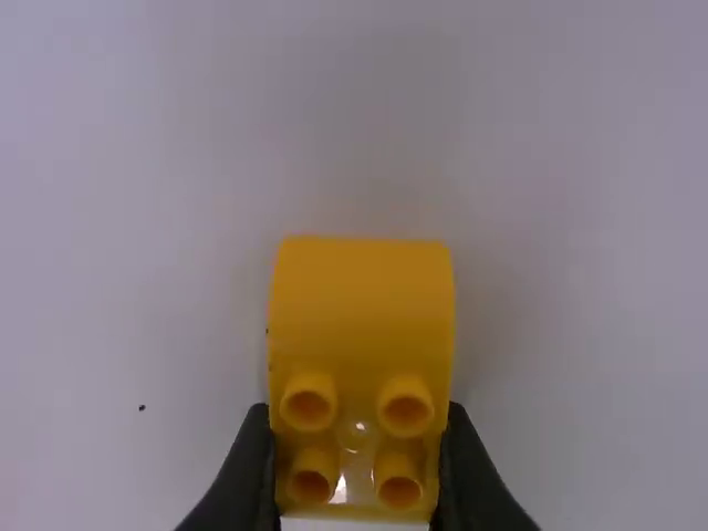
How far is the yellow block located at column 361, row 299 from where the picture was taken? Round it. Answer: 0.07 m
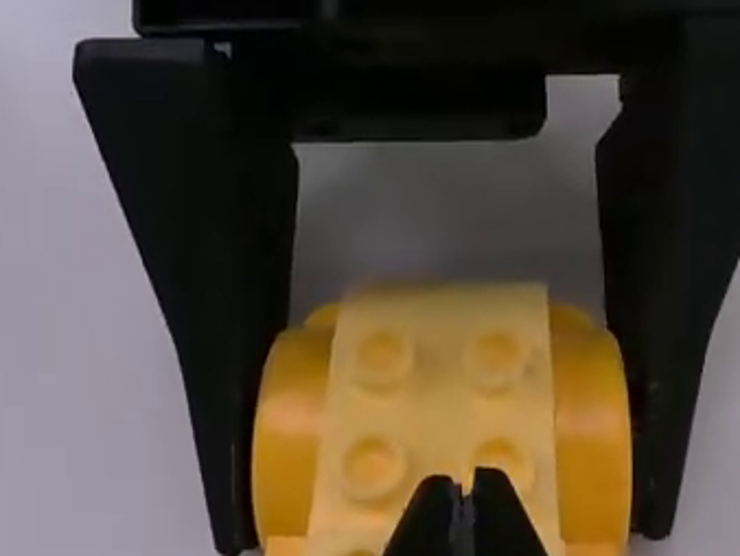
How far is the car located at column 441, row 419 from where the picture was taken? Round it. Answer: 0.12 m
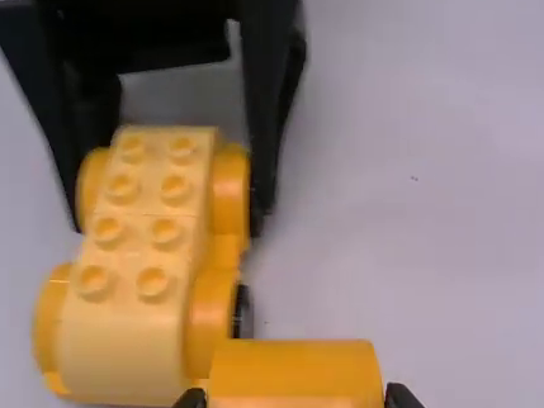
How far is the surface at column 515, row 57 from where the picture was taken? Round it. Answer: 0.24 m
